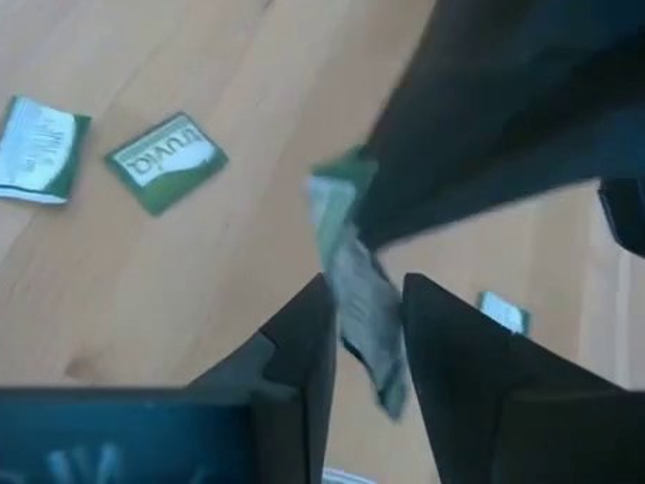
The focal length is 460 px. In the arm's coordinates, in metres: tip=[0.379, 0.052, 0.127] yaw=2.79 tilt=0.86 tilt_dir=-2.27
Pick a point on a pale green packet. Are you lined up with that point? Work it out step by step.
Pale green packet: at (367, 295)
Where the gripper would land if it went straight down: (365, 307)
Error right in the image ≈ -0.007 m
Error up in the image ≈ -0.001 m
Image right, in the arm's axes = (cos(yaw), sin(yaw)) = (cos(2.79), sin(2.79)) = (-0.939, 0.344)
Image up, in the arm's axes = (-sin(yaw), cos(yaw)) = (-0.344, -0.939)
Move = error right · image right + error up · image up = -0.007 · (-0.939, 0.344) + (-0.001) · (-0.344, -0.939) = (0.007, -0.001) m
New position = tip + move = (0.379, 0.052) + (0.007, -0.001) = (0.386, 0.051) m
Length of the move = √(0.007² + (-0.001)²) = 0.007 m
Lined up (within 0.02 m)? 0.007 < 0.02, so yes
